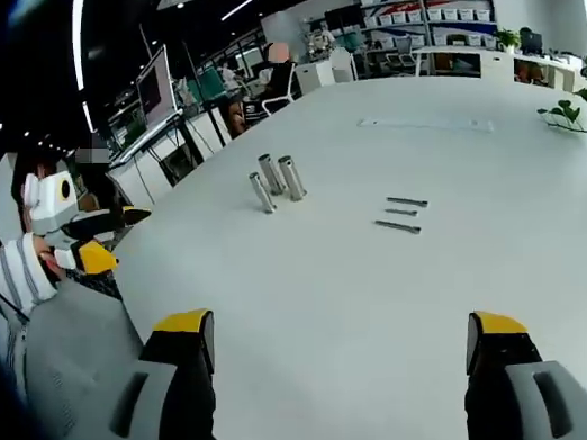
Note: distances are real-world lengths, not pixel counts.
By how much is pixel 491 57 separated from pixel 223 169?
9.121 feet

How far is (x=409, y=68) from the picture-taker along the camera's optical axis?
3568 mm

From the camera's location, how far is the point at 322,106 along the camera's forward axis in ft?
2.405

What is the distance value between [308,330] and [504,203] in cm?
26.1

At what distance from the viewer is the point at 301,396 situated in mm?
149

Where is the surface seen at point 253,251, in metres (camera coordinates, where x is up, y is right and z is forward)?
(-0.040, -0.051, 0.299)

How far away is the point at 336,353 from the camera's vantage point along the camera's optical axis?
0.552 feet

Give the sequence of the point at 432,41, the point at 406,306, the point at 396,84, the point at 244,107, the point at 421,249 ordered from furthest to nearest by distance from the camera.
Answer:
1. the point at 432,41
2. the point at 244,107
3. the point at 396,84
4. the point at 421,249
5. the point at 406,306

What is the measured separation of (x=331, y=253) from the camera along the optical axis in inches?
9.88

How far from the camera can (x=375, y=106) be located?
575 mm

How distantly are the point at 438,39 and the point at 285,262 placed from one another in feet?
17.765

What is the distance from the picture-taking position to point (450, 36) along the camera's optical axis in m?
2.863

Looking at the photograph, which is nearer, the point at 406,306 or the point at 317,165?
the point at 406,306

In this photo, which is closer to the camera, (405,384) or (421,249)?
(405,384)

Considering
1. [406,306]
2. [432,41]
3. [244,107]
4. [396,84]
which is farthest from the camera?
[432,41]

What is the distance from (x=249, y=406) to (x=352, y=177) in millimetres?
321

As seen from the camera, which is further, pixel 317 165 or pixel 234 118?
pixel 234 118

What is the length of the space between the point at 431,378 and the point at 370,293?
95 millimetres

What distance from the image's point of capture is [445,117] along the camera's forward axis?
40.5 centimetres

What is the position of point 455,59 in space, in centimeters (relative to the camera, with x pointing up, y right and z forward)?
(312.6, 299.4, 299.6)

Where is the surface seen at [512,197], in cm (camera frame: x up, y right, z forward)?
(2.5, 26.2, 19.8)

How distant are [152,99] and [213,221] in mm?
690

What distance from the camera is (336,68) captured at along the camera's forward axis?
3.331 metres
